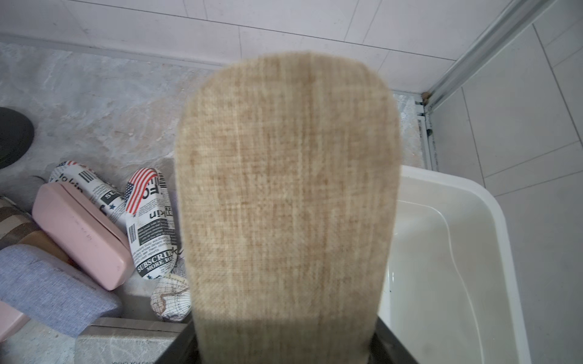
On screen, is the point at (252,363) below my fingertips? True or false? True.
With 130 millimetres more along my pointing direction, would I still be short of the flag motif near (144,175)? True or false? true
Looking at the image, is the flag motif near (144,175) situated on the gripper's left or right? Should be left.
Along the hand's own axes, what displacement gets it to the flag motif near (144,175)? Move the gripper 215 millimetres left, 30 millimetres down and 229 millimetres forward.
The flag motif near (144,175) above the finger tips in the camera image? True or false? True.
